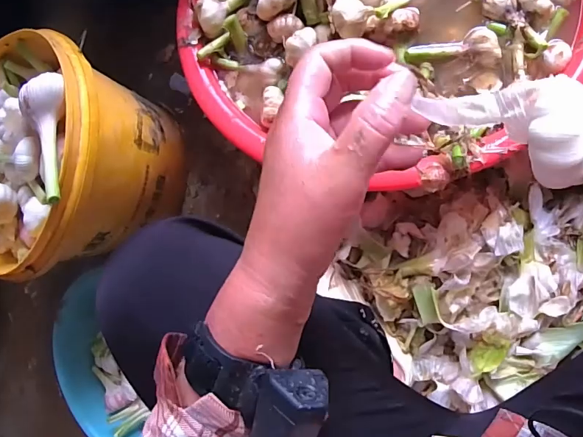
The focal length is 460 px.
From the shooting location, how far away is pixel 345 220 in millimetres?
219

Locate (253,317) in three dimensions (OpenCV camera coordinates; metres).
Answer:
(-0.022, 0.050, 0.234)

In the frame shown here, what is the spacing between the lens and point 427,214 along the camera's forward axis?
1.988ft

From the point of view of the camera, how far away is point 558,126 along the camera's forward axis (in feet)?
0.630

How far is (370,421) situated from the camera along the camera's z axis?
1.170 feet

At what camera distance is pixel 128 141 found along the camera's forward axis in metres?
0.589

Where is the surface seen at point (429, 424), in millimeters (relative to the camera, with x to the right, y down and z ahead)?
(112, 187, 367)

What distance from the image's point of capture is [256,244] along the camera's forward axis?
0.234m

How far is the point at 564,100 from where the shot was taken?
0.645 feet

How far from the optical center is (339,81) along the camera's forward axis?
0.889 feet

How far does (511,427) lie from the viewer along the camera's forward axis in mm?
352

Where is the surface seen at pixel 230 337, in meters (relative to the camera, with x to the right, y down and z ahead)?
(-0.036, 0.062, 0.239)
